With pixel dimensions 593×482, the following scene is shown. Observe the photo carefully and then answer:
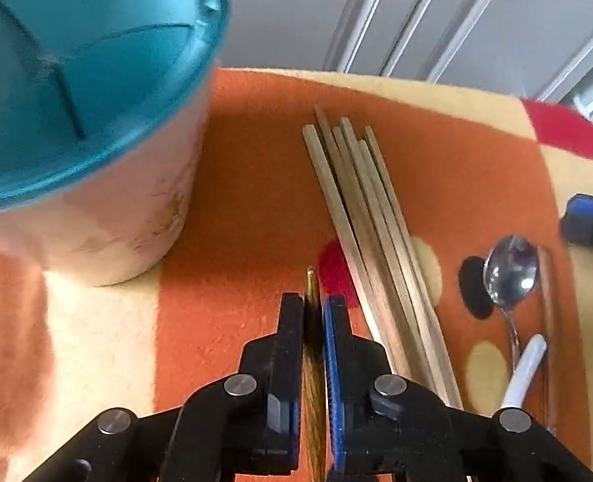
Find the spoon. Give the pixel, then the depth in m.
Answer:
(511, 272), 0.201 m

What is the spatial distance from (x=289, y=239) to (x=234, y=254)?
0.03 metres

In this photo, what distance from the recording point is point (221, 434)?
6.5cm

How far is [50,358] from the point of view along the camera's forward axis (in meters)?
0.16

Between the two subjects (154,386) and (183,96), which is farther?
(154,386)

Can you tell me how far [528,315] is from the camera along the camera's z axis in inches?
8.33

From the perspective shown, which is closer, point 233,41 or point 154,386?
point 154,386

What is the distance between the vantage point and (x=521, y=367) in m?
0.19

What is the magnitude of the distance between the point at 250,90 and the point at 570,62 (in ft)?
2.23

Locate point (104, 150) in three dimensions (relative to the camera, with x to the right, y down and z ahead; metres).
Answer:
(-0.040, -0.018, 0.076)

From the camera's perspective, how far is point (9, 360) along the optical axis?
15.0 centimetres

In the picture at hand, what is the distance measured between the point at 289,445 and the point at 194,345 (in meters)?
0.11

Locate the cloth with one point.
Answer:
(250, 190)

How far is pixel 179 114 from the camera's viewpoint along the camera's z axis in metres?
0.09

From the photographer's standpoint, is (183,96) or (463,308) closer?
(183,96)

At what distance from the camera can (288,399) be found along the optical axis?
2.99 inches

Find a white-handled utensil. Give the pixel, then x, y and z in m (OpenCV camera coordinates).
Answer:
[526,371], at (0.126, 0.075, 0.191)

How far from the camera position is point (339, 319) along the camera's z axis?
10.5 centimetres

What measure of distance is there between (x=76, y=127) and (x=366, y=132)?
162 mm

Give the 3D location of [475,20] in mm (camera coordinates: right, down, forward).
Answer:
(260, -317, 483)
